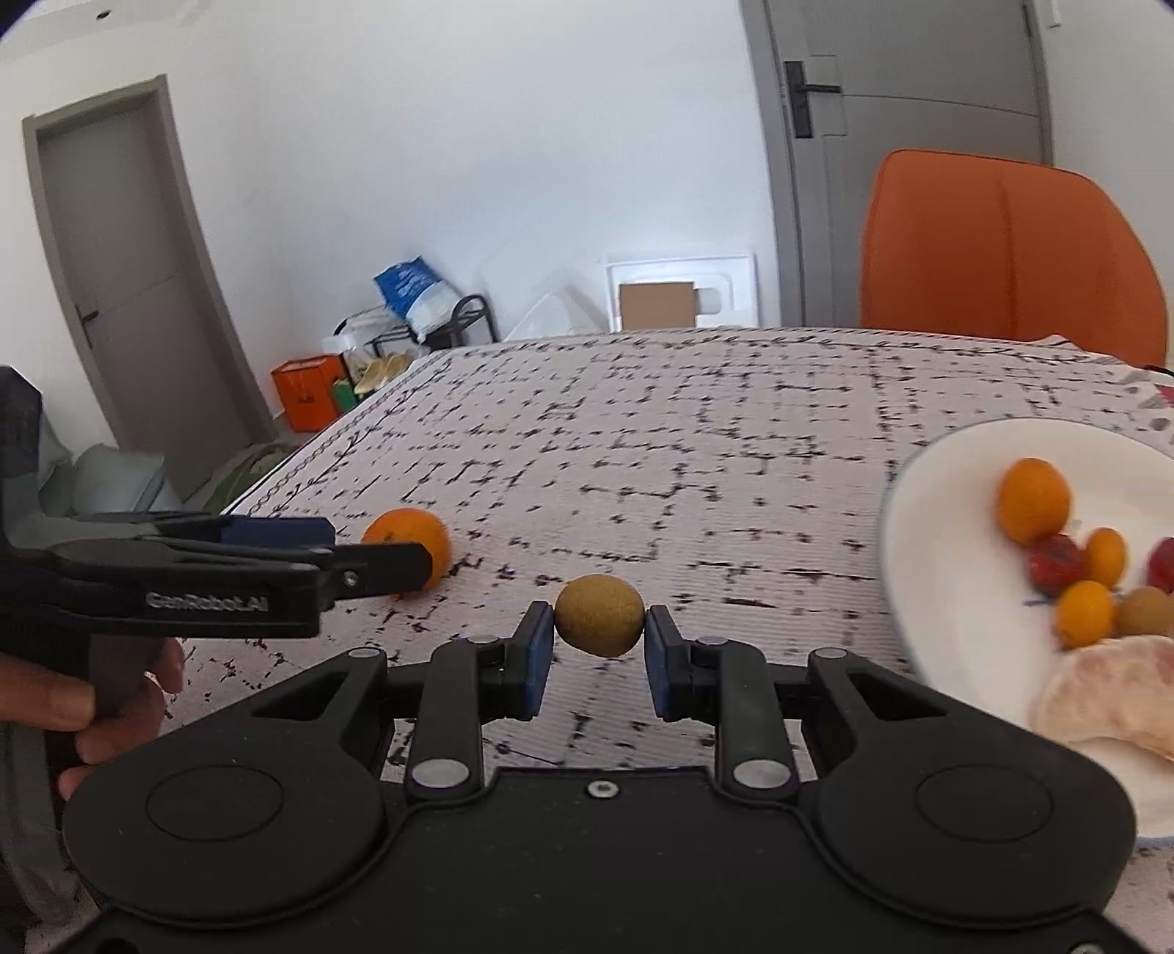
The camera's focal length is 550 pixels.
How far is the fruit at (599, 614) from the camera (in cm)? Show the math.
Actual size: about 2.0 cm
Opposite edges: (591, 654), (607, 575)
Size in pixels = sqrt((607 - 591)^2 + (654 - 575)^2) = 81 px
Distance from the camera = focal length * actual size / size in pixels = 550 * 2.0 / 81 = 13.6 cm
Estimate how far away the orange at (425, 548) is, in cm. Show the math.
Actual size: about 4.0 cm
Opposite edges: (381, 515), (449, 567)
Size in pixels = sqrt((449 - 381)^2 + (567 - 515)^2) = 86 px
Distance from the camera = focal length * actual size / size in pixels = 550 * 4.0 / 86 = 25.6 cm
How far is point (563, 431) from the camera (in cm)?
34.7
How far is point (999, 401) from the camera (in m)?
0.28
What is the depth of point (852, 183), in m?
1.25
